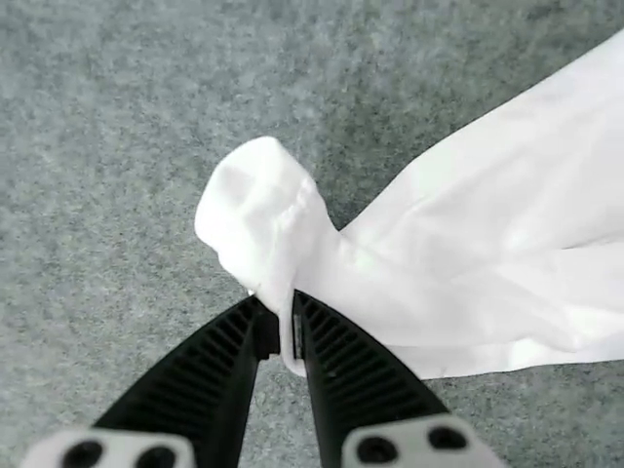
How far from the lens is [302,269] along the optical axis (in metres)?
0.149

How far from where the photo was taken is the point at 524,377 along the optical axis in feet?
0.630

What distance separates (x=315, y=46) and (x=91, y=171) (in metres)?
0.095

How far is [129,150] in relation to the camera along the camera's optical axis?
0.165 m

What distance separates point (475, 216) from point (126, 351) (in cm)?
15.5

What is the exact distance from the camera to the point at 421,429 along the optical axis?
0.248ft

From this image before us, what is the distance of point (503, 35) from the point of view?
148 mm

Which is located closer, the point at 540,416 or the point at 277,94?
the point at 277,94

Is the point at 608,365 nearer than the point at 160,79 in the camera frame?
No

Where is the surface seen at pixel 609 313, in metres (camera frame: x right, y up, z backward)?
(0.111, -0.030, -0.160)

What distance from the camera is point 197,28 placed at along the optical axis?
150 millimetres

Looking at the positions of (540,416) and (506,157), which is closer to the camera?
(506,157)

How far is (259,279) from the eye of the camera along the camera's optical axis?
0.442ft

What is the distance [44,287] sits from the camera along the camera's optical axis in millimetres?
186

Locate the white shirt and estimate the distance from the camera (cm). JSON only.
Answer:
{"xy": [468, 245], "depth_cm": 15.9}

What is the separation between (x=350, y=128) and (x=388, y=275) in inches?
2.17

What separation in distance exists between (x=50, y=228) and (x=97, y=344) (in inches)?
2.16

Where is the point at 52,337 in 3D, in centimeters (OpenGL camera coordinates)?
(-10.8, -4.7, -19.5)
